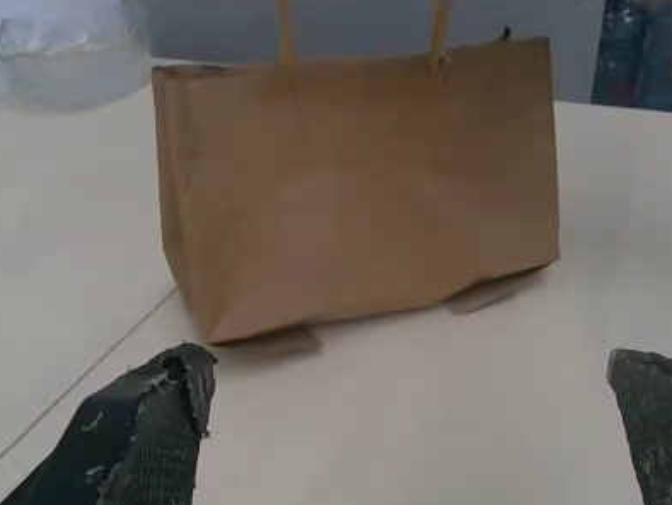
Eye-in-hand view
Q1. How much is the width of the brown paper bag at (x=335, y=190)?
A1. about 5.0 inches

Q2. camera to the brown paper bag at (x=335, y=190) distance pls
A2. about 13.3 inches

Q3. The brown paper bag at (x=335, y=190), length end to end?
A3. about 7.9 inches

